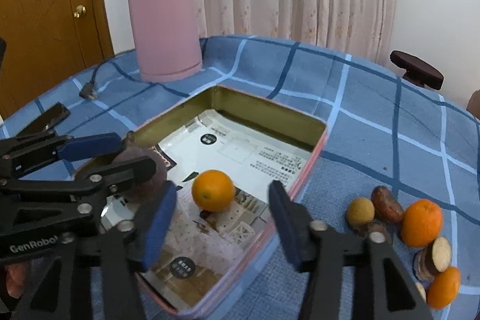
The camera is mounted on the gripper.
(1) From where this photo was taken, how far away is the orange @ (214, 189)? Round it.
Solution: The depth is 6 inches.
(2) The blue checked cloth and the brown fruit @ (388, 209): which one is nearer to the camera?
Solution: Pretty sure it's the brown fruit.
